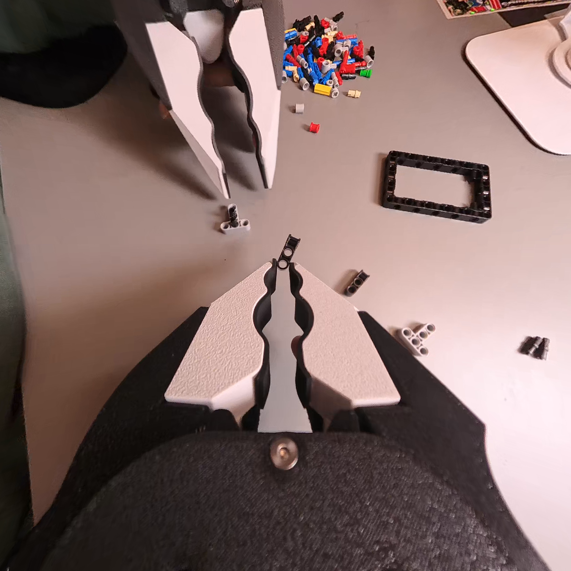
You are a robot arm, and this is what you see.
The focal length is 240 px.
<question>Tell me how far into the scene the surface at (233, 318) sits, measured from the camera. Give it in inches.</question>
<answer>3.6 in</answer>
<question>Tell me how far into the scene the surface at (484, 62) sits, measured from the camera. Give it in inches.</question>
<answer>10.0 in</answer>
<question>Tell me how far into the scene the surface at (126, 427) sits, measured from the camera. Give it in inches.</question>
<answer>2.3 in</answer>
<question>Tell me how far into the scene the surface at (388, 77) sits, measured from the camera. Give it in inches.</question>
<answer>10.0 in</answer>
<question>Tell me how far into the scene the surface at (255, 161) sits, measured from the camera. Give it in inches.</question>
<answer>8.8 in</answer>
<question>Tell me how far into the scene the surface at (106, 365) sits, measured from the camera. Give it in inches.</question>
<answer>6.7 in</answer>
